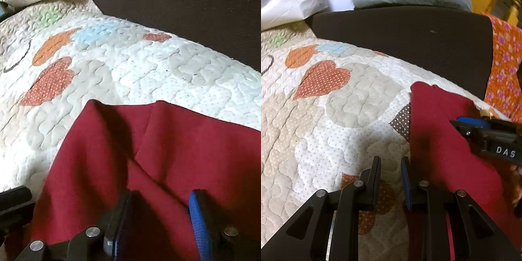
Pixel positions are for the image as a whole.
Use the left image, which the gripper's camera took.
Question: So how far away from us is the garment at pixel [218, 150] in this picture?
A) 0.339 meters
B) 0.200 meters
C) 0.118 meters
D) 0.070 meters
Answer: C) 0.118 meters

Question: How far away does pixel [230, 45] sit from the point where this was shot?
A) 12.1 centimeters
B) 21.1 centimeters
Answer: B) 21.1 centimeters

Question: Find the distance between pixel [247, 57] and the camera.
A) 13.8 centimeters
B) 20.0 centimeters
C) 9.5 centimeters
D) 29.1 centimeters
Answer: B) 20.0 centimeters

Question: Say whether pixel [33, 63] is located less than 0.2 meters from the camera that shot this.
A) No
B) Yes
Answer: A) No

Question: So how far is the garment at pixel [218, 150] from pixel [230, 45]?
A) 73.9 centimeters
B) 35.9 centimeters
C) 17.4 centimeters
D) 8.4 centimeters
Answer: C) 17.4 centimeters

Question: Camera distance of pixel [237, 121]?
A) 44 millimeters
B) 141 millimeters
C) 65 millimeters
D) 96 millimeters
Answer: B) 141 millimeters

